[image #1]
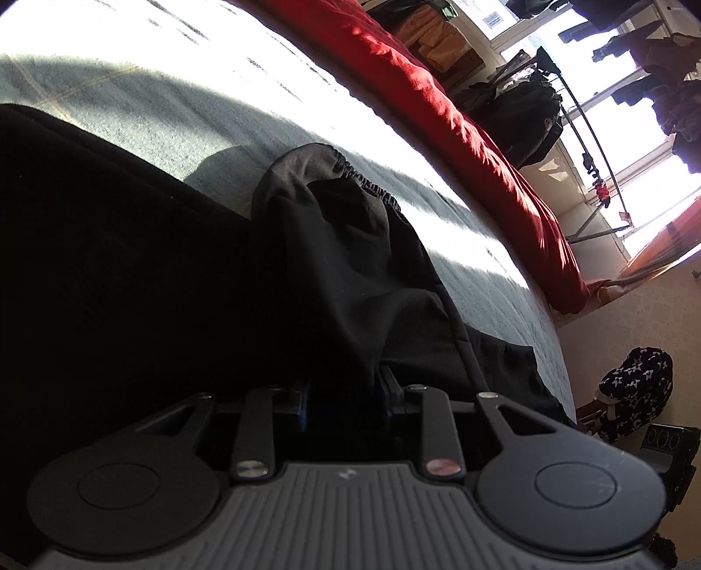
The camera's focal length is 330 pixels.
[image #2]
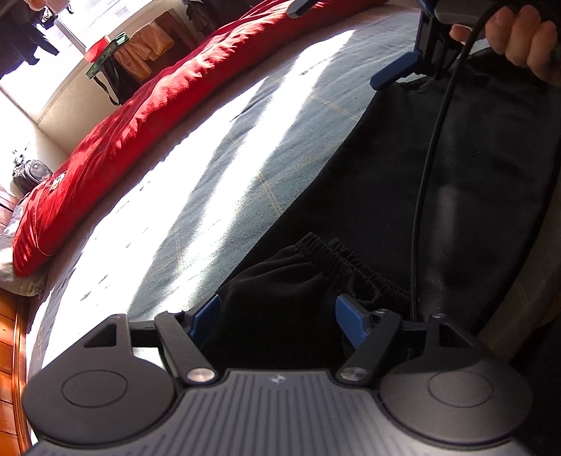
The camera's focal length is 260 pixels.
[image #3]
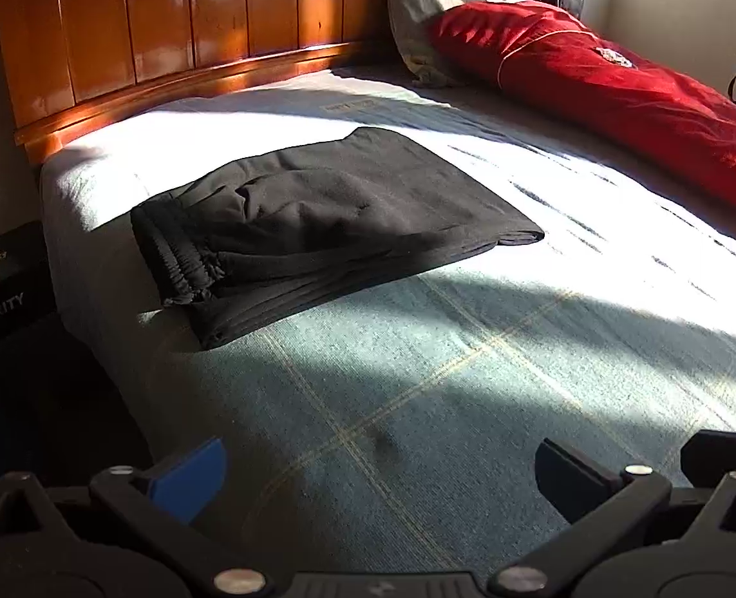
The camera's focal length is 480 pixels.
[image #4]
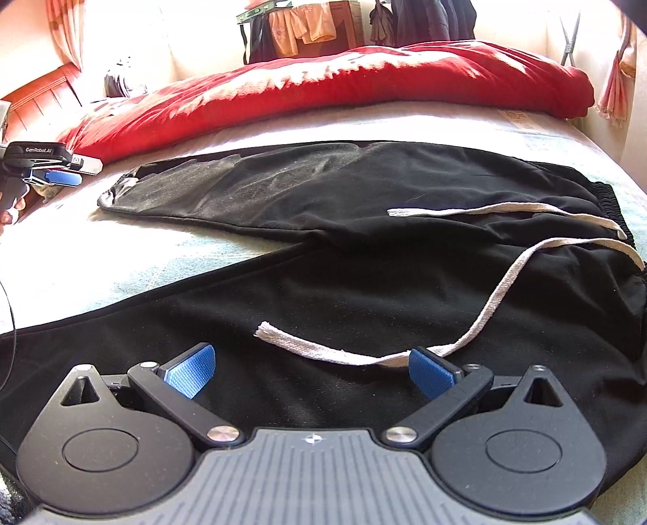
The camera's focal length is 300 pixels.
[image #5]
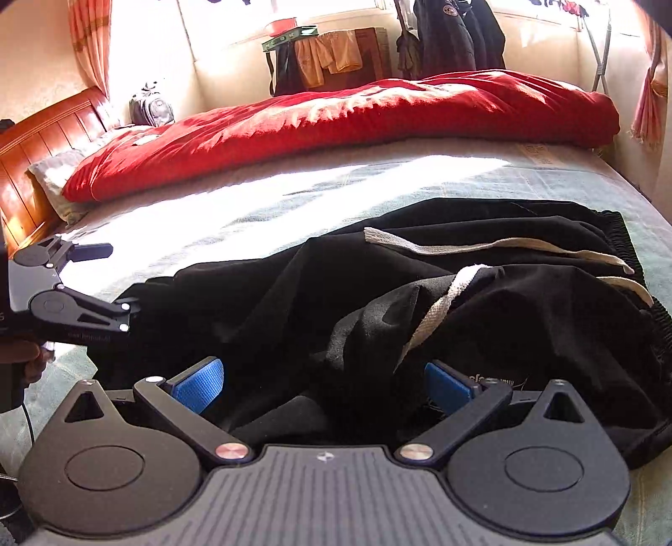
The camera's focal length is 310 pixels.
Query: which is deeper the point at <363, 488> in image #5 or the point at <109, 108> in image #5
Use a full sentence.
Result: Seen from the camera, of the point at <363, 488> in image #5 and the point at <109, 108> in image #5 the further one is the point at <109, 108> in image #5.
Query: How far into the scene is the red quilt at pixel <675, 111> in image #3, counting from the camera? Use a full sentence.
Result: The red quilt at pixel <675, 111> in image #3 sits 0.686 meters from the camera.
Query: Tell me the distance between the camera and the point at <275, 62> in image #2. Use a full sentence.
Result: The distance between the lens and the point at <275, 62> in image #2 is 0.581 meters.
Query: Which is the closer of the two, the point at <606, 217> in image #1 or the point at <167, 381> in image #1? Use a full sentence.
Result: From the camera's viewpoint, the closer of the point at <606, 217> in image #1 and the point at <167, 381> in image #1 is the point at <167, 381> in image #1.
